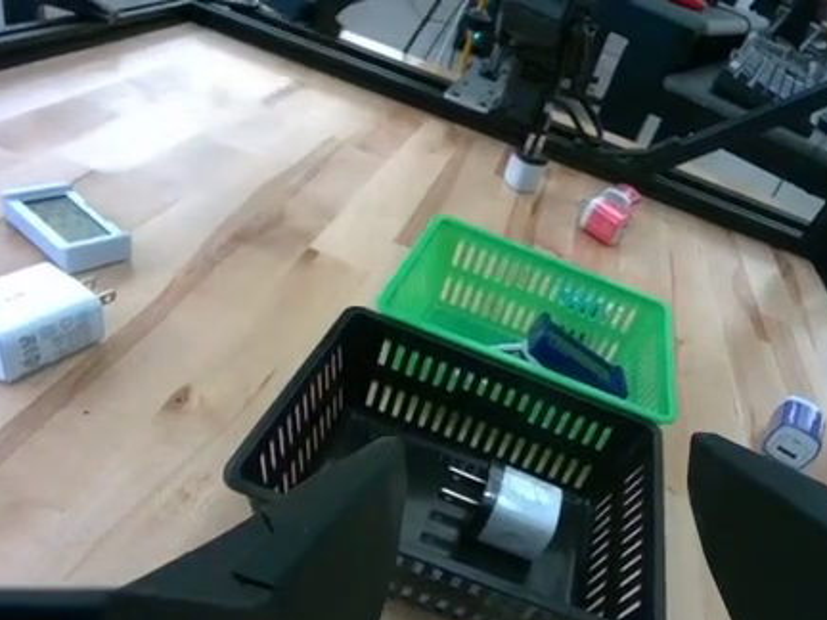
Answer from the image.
1. Lateral shift needed to align the end effector with the white charger at pixel (22, 318)?
Left by 20 cm
2. How much does the wrist need to advance for the fingertips to be even with the white charger at pixel (22, 318)?
Roughly 14 cm
